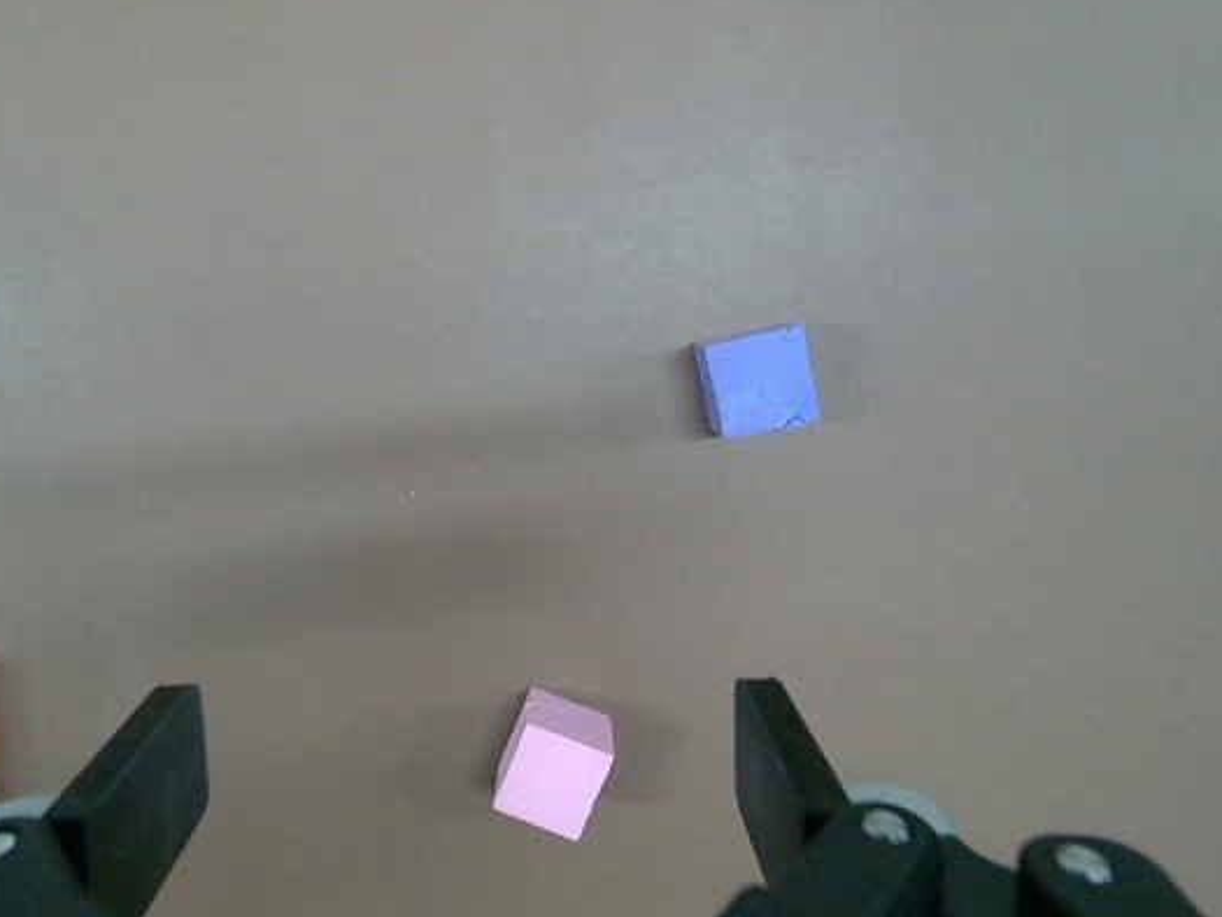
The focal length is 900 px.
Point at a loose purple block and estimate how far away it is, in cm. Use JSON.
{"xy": [759, 380], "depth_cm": 54.5}
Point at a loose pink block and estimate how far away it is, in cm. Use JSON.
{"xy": [555, 759], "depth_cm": 56.4}
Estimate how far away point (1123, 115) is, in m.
0.583
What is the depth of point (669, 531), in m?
0.613
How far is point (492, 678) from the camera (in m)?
0.624
